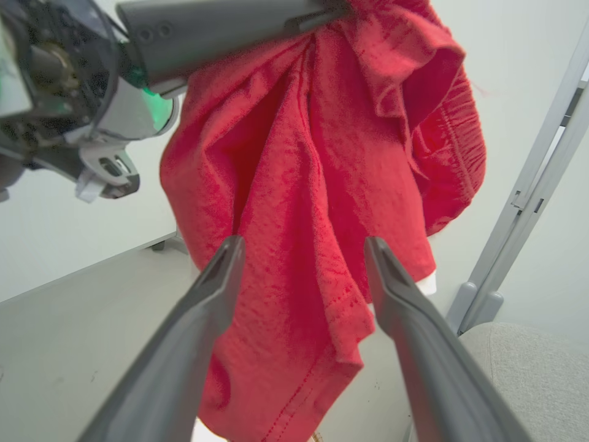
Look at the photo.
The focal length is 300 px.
Compute the depth of the spot at <535, 180> in camera coordinates.
Answer:
67.7 cm
How much distance separates the camera from the spot at <45, 283>?
Answer:
71.3 cm
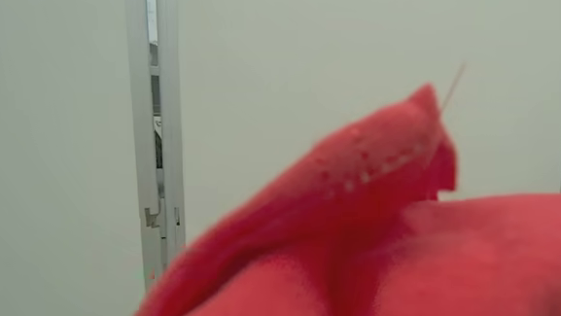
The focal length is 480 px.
Compute the depth of the spot at <49, 225> in camera coordinates.
Answer:
87.8 cm
How much distance separates the camera from the spot at <101, 123>?
Answer:
88.8 cm
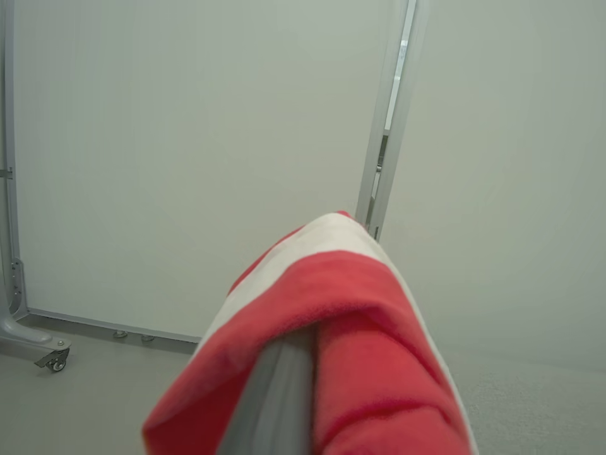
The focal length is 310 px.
Compute the depth of the spot at <340, 177> in camera coordinates.
Answer:
82.1 cm
How much distance separates the camera from the spot at <415, 231>?
Answer:
83.1 cm
